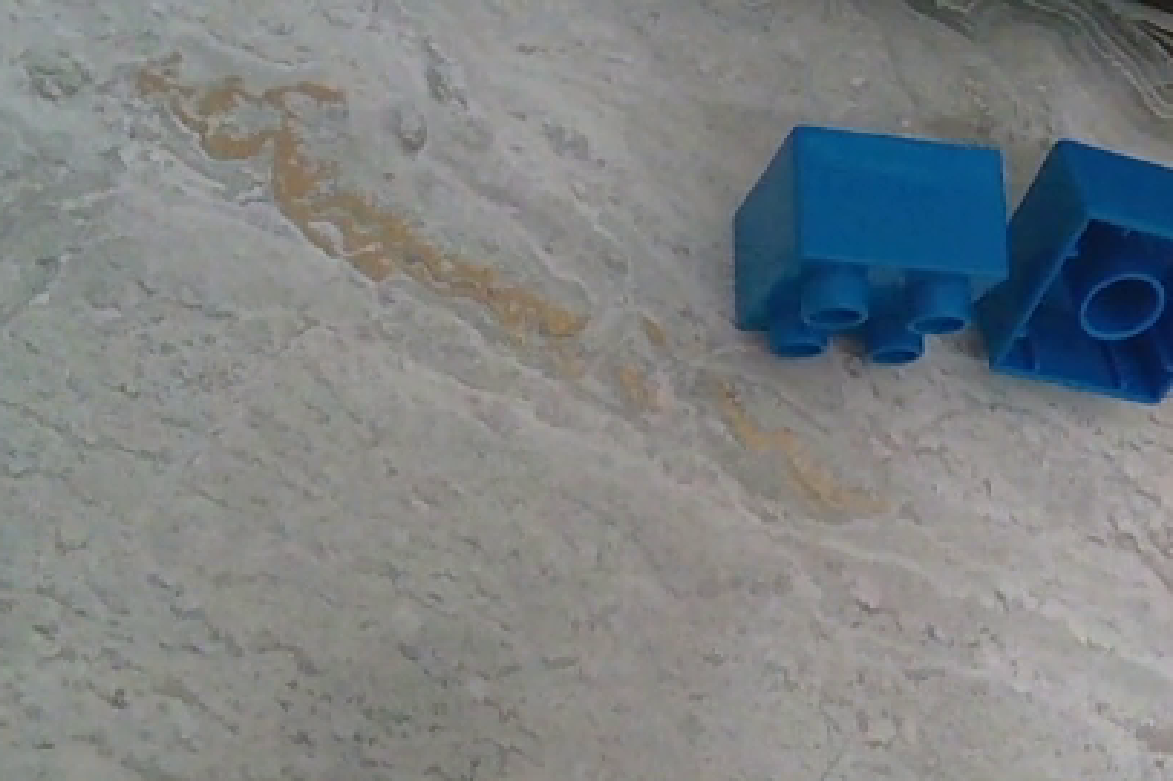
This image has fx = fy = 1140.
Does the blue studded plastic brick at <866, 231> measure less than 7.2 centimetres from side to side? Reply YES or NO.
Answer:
YES
